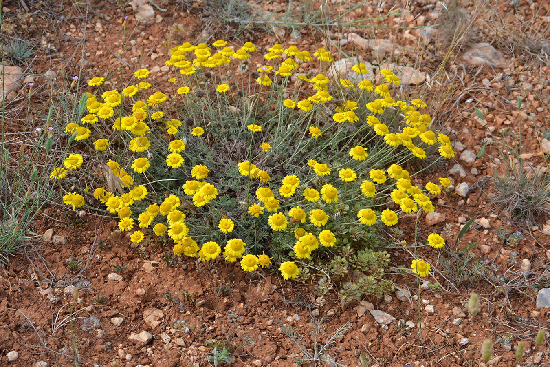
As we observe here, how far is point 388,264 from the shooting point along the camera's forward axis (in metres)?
3.08

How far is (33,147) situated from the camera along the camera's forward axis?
3.23 metres

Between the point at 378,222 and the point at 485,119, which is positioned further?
the point at 485,119

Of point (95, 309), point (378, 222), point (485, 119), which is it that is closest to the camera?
point (95, 309)

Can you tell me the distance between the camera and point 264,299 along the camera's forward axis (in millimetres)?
2760

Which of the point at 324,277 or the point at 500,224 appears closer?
the point at 324,277

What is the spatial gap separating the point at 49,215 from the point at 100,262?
59 cm

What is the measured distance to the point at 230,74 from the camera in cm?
426

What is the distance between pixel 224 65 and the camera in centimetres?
433

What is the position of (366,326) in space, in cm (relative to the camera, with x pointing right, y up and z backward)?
(56, -88, -265)

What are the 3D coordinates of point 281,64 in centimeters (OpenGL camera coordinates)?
(5, 101, -364)

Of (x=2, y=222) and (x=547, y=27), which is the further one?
(x=547, y=27)

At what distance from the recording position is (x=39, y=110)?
3721mm

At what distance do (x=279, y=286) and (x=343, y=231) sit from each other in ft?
1.89

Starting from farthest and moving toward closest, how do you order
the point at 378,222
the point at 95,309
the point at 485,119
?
the point at 485,119 → the point at 378,222 → the point at 95,309

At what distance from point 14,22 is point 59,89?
1215 mm

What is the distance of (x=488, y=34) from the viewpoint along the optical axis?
4969 mm

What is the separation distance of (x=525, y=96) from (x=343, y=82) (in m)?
1.65

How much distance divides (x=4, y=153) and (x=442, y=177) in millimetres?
3472

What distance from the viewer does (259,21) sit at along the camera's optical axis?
475cm

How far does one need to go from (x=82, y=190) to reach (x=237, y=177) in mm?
1152

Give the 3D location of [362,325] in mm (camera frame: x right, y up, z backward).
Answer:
(547, -885, -2670)

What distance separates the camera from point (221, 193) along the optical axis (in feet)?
10.5
